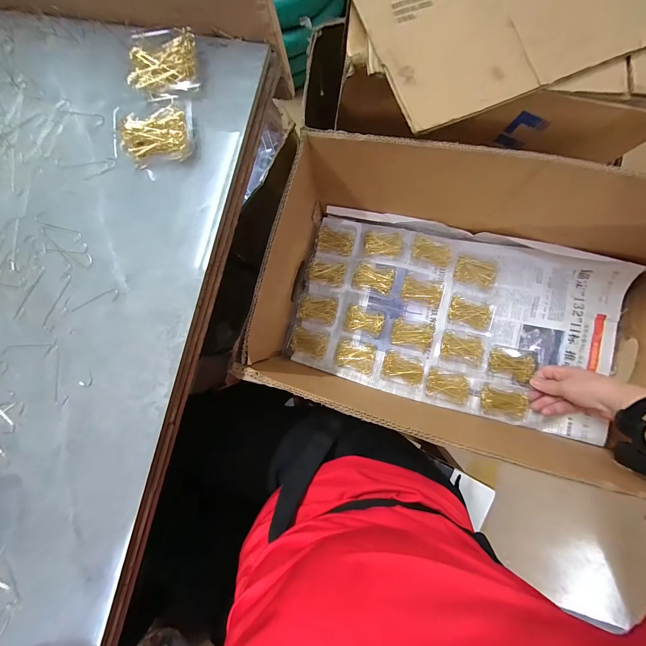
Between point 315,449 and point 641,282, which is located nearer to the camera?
point 315,449

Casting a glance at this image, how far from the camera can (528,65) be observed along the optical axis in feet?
1.098

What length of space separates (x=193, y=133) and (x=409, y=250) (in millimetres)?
394

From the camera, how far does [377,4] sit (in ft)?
1.053

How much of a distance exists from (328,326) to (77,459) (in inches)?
15.62

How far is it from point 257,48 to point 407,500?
535 mm

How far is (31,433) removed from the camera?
29.3 centimetres

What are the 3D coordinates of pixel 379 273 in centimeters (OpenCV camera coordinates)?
(10.6, -9.2, 51.7)

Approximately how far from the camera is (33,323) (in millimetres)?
305

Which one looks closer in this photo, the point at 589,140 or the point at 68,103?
the point at 68,103

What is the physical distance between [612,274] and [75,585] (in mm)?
852

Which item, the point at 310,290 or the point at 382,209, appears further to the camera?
the point at 310,290

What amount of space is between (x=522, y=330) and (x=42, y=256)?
709mm

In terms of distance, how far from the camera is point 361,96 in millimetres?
386

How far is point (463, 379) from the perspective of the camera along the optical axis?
49.4cm

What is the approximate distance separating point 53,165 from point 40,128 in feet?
0.164

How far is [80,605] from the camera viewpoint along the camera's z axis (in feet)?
0.924

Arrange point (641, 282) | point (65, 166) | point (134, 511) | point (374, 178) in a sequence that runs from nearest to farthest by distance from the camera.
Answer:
point (134, 511)
point (65, 166)
point (374, 178)
point (641, 282)

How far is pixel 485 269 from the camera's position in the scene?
504 millimetres

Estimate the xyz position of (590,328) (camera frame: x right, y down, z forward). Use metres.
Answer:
(0.466, 0.009, 0.482)

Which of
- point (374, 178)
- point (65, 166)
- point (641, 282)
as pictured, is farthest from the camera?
point (641, 282)

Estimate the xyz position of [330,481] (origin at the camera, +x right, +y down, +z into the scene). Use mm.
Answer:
(10, 204, 356)

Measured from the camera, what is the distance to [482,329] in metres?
0.504
